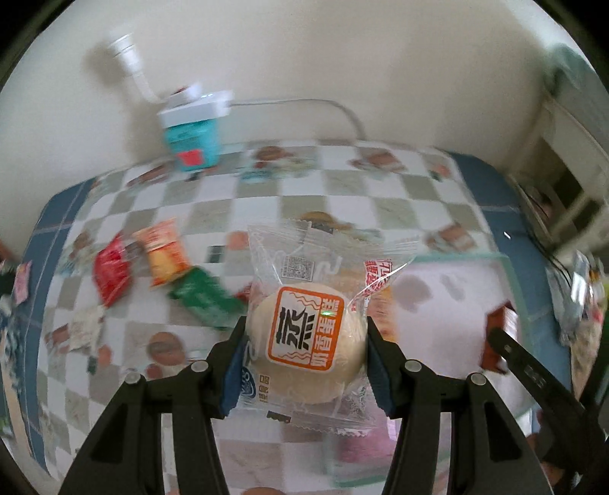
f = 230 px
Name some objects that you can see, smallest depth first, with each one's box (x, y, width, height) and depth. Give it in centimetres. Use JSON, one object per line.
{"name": "clear plastic wrapper", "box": [240, 221, 178, 213], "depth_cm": 9.2}
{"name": "pink packet", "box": [337, 409, 60, 59], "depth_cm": 14.8}
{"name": "orange snack packet", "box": [367, 286, 32, 57], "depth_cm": 20.4}
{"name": "red snack packet", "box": [93, 232, 39, 75], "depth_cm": 22.3}
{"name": "green snack packet", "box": [168, 267, 78, 62], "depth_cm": 22.8}
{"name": "orange snack packet", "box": [133, 219, 58, 68], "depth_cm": 24.0}
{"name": "red snack packet", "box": [234, 283, 18, 22], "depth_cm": 24.3}
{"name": "white plastic tray", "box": [392, 254, 140, 162], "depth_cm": 24.8}
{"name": "teal box", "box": [164, 119, 57, 53], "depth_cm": 31.2}

